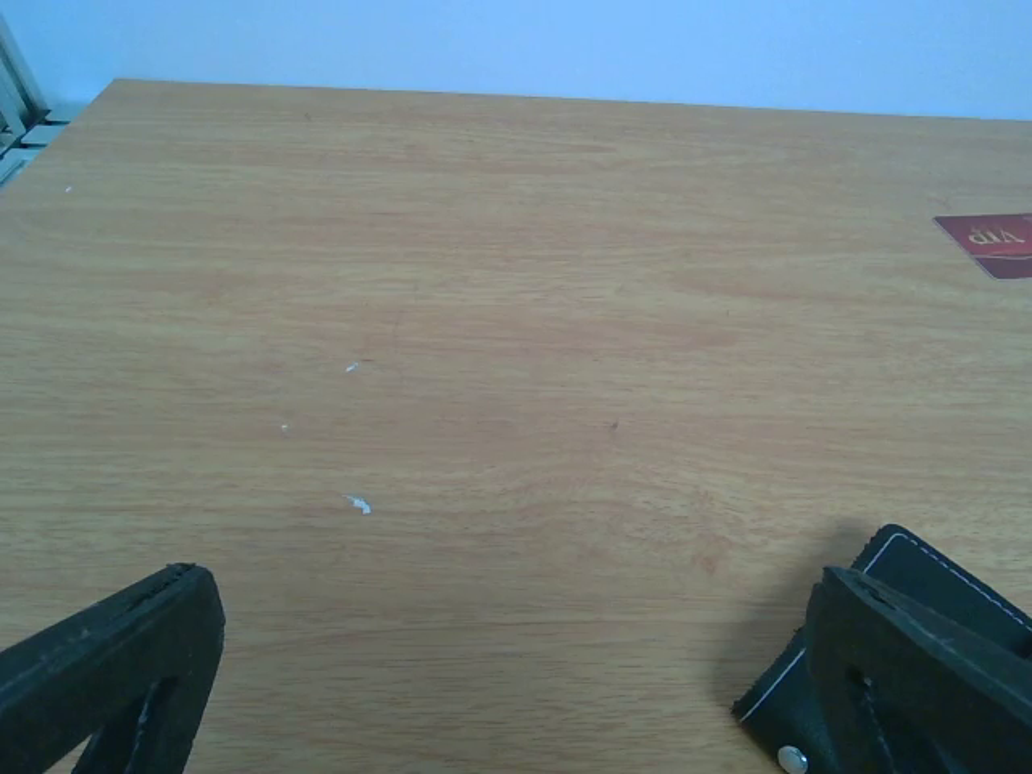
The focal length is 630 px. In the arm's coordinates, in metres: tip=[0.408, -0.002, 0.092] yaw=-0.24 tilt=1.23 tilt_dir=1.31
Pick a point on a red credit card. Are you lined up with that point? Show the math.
Red credit card: pixel (997, 241)
Going straight down, the gripper lands at: (493, 756)
Error right in the picture: about 0.253 m
Error up in the picture: about 0.243 m
Picture right, in the arm's axes = (cos(yaw), sin(yaw)) = (cos(-0.24), sin(-0.24)) = (0.971, -0.238)
Picture up, in the arm's axes = (-sin(yaw), cos(yaw)) = (0.238, 0.971)
Move = error right * picture right + error up * picture up = 0.253 * (0.971, -0.238) + 0.243 * (0.238, 0.971) = (0.303, 0.176) m
Target = tip + move = (0.408, -0.002) + (0.303, 0.176) = (0.711, 0.174) m
Length of the move = sqrt(0.303^2 + 0.176^2) = 0.350 m
Lined up (within 0.02 m)? 0.350 >= 0.02, so no
